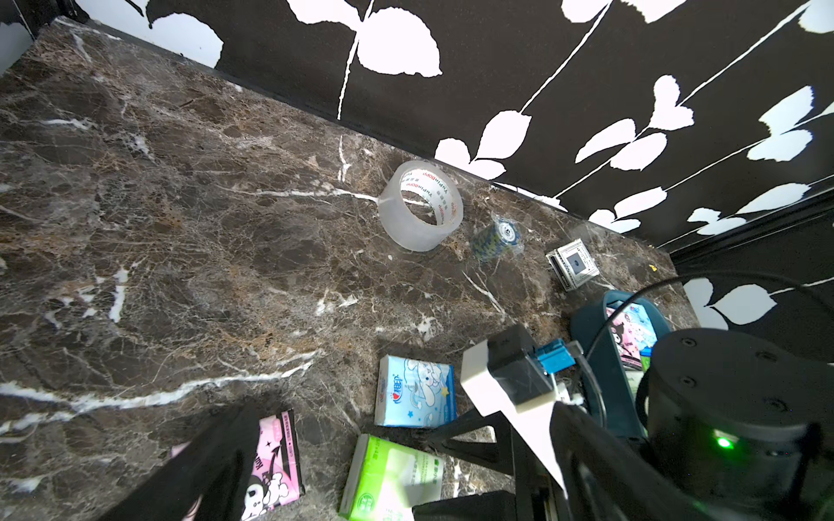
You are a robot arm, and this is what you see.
how much to nudge the hand left or right for the pink pack at column 276, row 487
Left by 88 millimetres.

To center the gripper on the tape roll at column 418, row 178, go left or right?
Right.

What is the Euclidean distance from the gripper fingertips to the box at column 415, row 387?
182 millimetres.

After a 700 millimetres push forward along its pointing axis, is the end effector still shy of the small blue-green roll at column 499, row 235? True or false?
False.

how far in front of the tool tip is the tape roll at column 418, row 178, along the approach
320 millimetres.

Lateral offset direction of the small blue-green roll at column 499, row 235 relative to the TCP: left or right?
Right.

